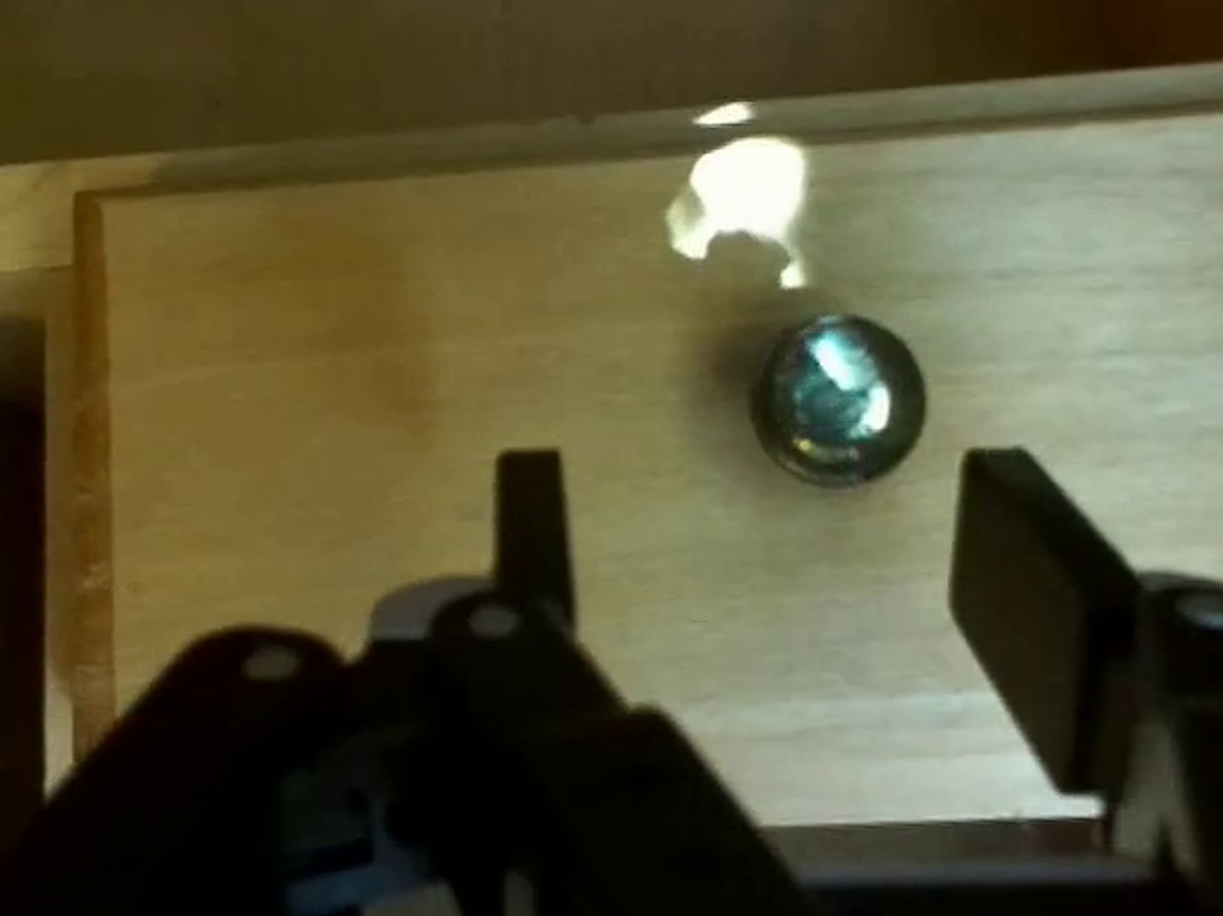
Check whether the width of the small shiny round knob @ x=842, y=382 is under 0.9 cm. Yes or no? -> no
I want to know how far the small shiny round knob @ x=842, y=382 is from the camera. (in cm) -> about 18.4 cm
